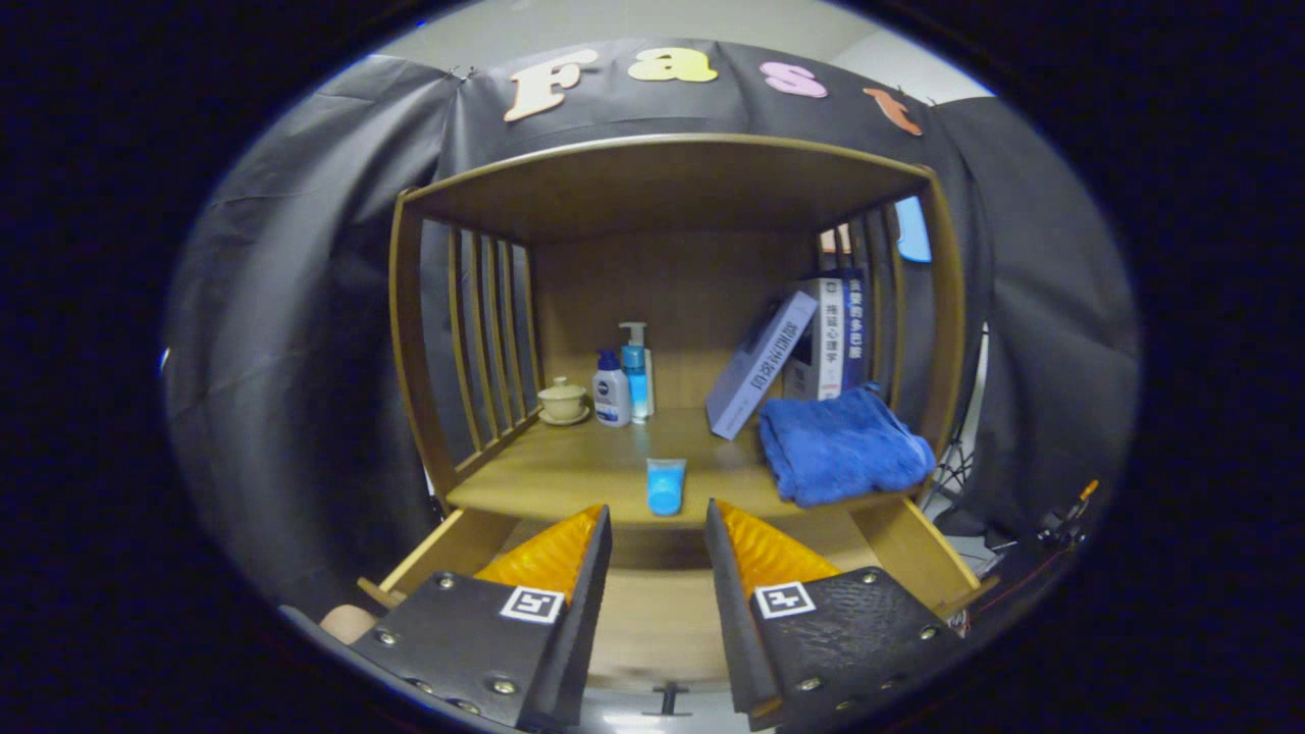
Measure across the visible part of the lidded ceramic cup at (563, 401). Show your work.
Real size ~ 8.8 cm
Endpoints: (538, 401), (588, 401)
Size in pixels = 588 - 538 = 50 px
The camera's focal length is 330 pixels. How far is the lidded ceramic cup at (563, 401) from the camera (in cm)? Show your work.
Distance from the camera = focal length * real size / size in pixels = 330 * 8.8 / 50 = 58.1 cm
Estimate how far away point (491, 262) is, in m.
0.44
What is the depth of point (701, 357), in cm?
62.3
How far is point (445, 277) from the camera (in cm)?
65.4
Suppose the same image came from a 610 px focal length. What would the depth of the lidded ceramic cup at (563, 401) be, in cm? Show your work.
Distance from the camera = focal length * real size / size in pixels = 610 * 8.8 / 50 = 107.4 cm
